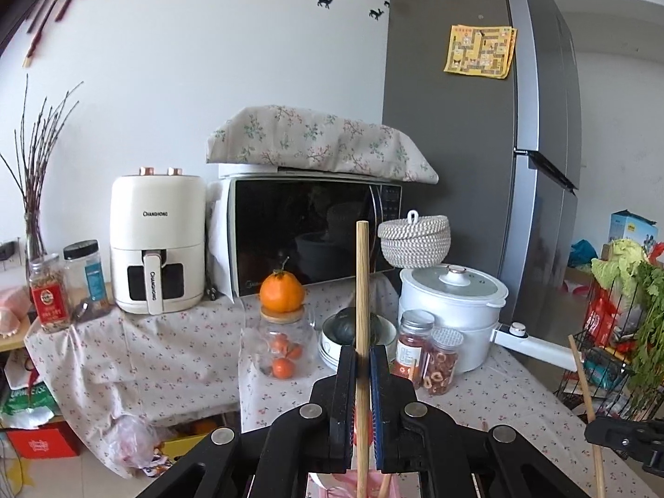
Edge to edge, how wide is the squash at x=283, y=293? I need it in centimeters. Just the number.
7.9
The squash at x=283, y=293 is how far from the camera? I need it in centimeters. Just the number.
48.5
